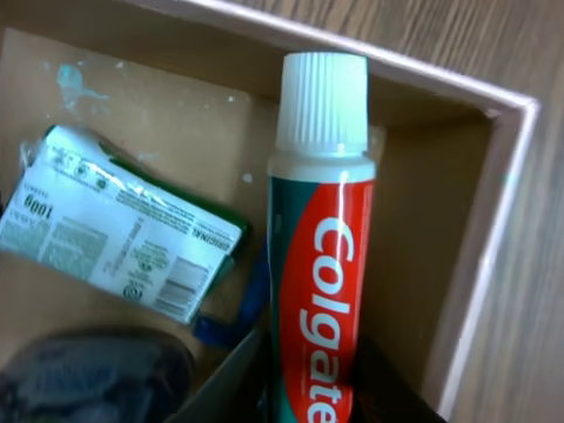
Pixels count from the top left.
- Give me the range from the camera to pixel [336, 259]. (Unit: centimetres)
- around 6.8 centimetres
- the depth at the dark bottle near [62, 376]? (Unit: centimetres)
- around 15.1 centimetres
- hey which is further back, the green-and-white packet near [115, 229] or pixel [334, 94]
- the green-and-white packet near [115, 229]
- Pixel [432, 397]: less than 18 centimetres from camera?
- yep
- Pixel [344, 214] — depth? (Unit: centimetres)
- around 6.7 centimetres
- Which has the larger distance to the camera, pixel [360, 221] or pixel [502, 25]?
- pixel [502, 25]
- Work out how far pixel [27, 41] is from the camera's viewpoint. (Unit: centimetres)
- around 17.2 centimetres
